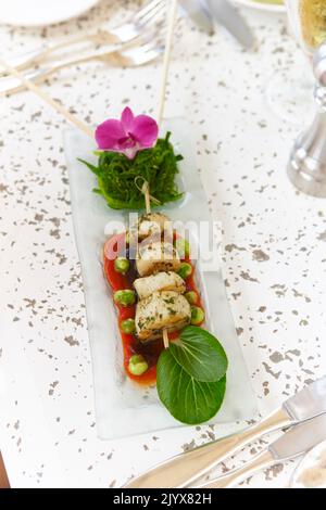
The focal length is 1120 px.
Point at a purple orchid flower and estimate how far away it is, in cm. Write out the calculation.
Pixel: (127, 134)
Edge pixels: (96, 138), (158, 129)
Apparent size = √((158 - 96)² + (138 - 129)²) = 63 px
Real size ≈ 6.0 cm
Depth = focal length × real size / apparent size = 1120 × 6.0 / 63 = 106.7 cm
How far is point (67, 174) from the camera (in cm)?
111.0
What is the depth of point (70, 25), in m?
1.270
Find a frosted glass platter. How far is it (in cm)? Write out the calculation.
Pixel: (101, 311)
Edge pixels: (88, 138), (168, 426)
Apparent size = √((168 - 88)² + (426 - 138)²) = 299 px
Real size ≈ 26.5 cm
Depth = focal length × real size / apparent size = 1120 × 26.5 / 299 = 99.3 cm
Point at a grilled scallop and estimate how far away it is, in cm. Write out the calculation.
Pixel: (161, 315)
Edge pixels: (136, 328), (187, 302)
Apparent size = √((187 - 136)² + (328 - 302)²) = 57 px
Real size ≈ 4.9 cm
Depth = focal length × real size / apparent size = 1120 × 4.9 / 57 = 96.3 cm
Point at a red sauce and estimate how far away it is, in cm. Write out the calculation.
Pixel: (130, 310)
Edge pixels: (118, 234), (153, 383)
Apparent size = √((153 - 118)² + (383 - 234)²) = 153 px
Real size ≈ 13.6 cm
Depth = focal length × real size / apparent size = 1120 × 13.6 / 153 = 99.6 cm
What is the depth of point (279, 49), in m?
1.254
